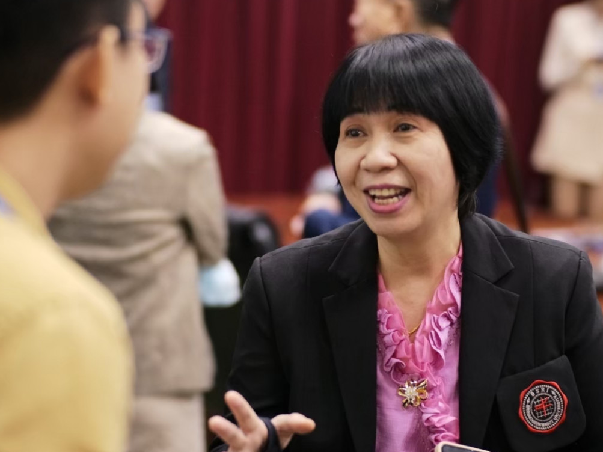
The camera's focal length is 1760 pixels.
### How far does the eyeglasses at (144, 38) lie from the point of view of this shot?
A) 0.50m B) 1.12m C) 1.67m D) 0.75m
C)

